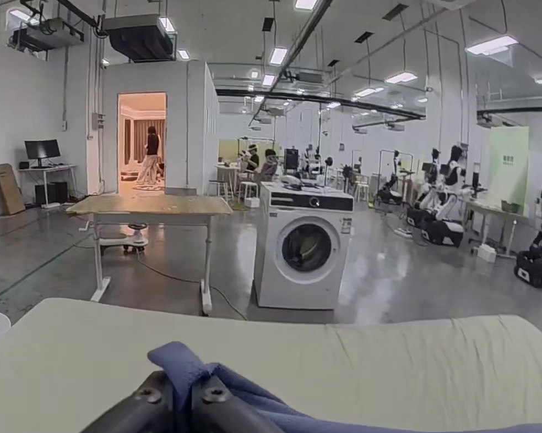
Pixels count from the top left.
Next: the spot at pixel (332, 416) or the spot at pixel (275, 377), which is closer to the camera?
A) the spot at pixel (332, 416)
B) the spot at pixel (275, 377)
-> A
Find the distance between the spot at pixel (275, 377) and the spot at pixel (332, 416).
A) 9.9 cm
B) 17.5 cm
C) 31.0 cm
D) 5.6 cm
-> B
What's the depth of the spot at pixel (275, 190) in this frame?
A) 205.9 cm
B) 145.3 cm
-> A
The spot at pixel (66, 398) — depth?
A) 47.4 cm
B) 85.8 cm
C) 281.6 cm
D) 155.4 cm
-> A
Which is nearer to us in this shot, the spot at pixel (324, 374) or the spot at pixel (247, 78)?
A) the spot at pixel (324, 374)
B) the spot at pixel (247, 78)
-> A
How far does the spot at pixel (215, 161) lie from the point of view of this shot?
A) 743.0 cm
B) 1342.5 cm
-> A
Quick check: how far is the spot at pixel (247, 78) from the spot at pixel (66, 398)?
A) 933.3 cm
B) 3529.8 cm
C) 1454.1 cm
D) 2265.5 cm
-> A
